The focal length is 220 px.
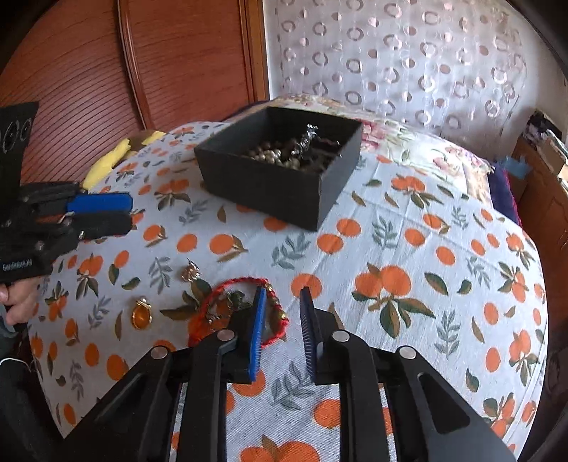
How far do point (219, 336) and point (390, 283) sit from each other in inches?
4.95

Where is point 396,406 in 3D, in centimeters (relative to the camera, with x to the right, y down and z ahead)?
(3.8, 5.6, 5.0)

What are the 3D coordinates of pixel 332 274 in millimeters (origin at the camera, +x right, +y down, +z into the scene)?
(36, 25, 155)

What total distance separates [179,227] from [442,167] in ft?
3.278

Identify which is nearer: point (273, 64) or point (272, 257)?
point (272, 257)

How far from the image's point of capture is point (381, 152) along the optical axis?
0.785 meters

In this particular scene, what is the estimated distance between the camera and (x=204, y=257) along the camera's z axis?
17.1cm

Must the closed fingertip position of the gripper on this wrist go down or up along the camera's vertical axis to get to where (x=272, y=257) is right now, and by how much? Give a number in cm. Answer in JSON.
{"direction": "up", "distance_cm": 2.3}

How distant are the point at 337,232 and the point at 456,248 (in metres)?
0.122

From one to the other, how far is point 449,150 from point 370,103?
108.6 cm

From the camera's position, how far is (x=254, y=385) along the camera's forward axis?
0.109 m

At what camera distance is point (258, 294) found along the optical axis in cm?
10.8

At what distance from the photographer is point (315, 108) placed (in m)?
1.088

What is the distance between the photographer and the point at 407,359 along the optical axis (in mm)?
61

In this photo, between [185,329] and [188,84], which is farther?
[188,84]

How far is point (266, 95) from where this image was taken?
6.456 feet

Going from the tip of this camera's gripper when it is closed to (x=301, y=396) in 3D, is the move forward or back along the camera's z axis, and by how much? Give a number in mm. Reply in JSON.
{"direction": "back", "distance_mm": 26}

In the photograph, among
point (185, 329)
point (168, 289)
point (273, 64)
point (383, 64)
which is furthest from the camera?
point (273, 64)

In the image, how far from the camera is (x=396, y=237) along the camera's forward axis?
0.566ft

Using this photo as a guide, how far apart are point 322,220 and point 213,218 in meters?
0.100

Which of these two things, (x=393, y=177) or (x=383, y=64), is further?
(x=383, y=64)

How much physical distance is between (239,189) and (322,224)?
0.080 meters

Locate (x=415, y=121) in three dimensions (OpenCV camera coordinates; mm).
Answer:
(1169, -1044, 1459)

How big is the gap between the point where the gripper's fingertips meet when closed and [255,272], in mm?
39

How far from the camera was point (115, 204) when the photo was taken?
0.448 ft

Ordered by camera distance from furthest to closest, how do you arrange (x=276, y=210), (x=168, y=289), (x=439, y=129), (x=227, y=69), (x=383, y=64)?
(x=439, y=129) → (x=383, y=64) → (x=227, y=69) → (x=276, y=210) → (x=168, y=289)

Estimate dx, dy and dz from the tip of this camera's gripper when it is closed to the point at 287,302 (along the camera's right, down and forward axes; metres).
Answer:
(0.002, 0.006, 0.014)
